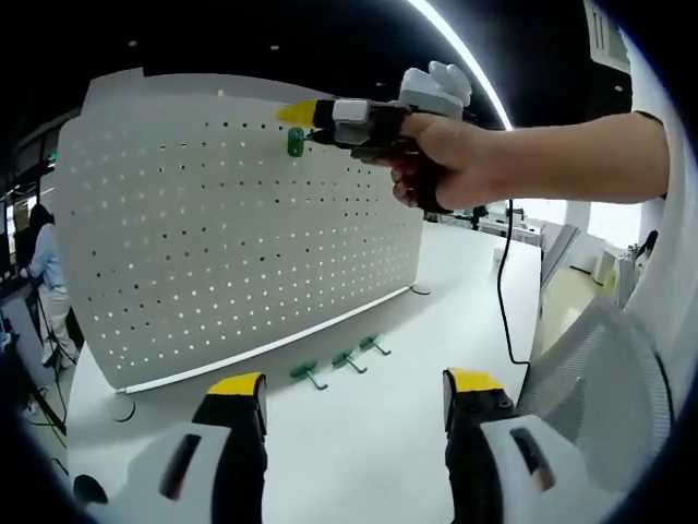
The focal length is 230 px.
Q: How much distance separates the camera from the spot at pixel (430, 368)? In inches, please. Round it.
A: Approx. 13 in
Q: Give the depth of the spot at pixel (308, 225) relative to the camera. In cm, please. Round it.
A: Approx. 34 cm
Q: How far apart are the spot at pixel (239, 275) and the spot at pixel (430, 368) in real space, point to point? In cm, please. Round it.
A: Approx. 31 cm
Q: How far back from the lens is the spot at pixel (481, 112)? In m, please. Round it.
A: Approx. 3.07 m
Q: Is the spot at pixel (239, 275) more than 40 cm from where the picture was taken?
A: No
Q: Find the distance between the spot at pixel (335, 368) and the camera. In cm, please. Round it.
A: Approx. 32 cm
